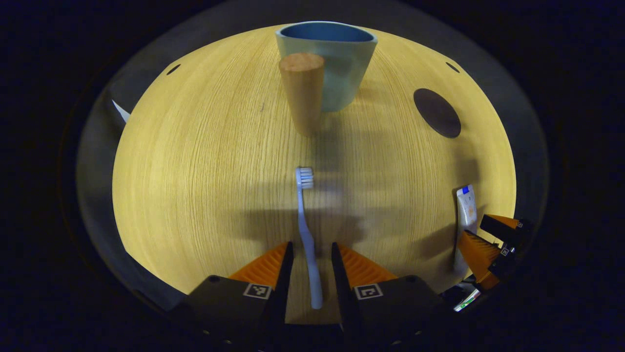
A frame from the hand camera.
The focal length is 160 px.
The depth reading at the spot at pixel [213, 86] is 0.183 m.
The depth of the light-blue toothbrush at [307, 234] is 0.146 m.
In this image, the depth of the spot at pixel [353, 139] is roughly 0.164 m.
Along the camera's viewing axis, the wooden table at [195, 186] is 0.158 m out.
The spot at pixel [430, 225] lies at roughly 0.148 m from the camera.
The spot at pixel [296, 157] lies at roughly 0.162 m from the camera.
